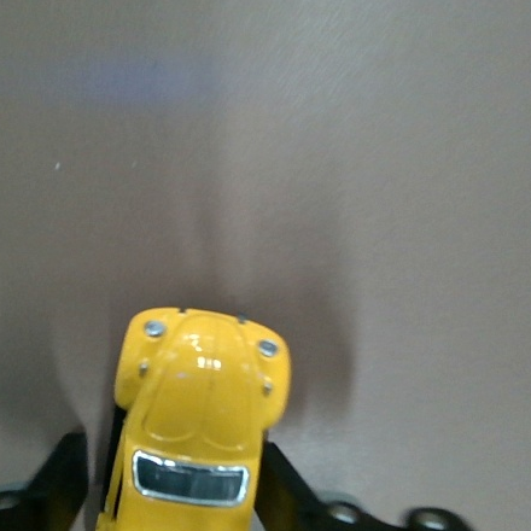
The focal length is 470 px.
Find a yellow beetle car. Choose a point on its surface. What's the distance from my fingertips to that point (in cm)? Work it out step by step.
Where the fingertips would meet: pixel (173, 459), depth ≈ 16.4 cm
Yellow beetle car: pixel (203, 377), depth ≈ 11.3 cm
Ahead = object depth - fingertip depth = 11.3 - 16.4 = -5.1 cm
Right of the fingertips ≈ 1.1 cm
Down from the fingertips ≈ -3.8 cm
Distance = sqrt(ahead^2 + right^2 + down^2) = sqrt((-5.1)^2 + 1.1^2 + (-3.8)^2) = 6.5 cm
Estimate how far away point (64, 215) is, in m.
0.134
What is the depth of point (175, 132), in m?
0.130
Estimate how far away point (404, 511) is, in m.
0.154
